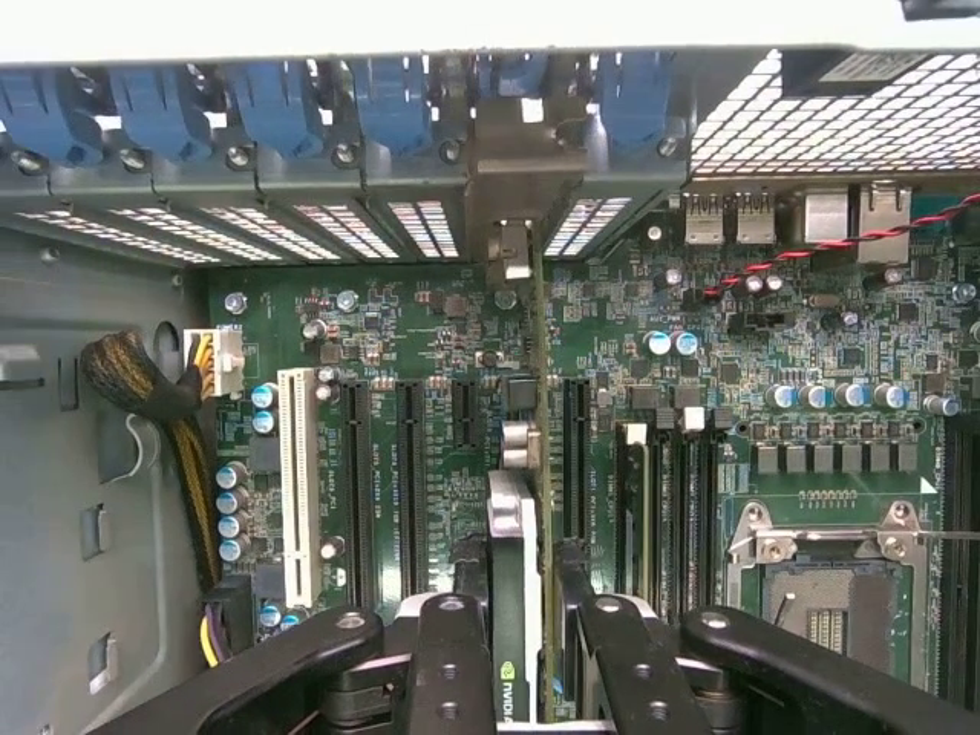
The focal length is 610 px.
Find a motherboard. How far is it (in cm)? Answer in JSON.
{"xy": [743, 455], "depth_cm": 22.6}
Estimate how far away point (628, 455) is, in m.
0.213
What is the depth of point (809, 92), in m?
0.095
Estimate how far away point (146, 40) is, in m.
0.073
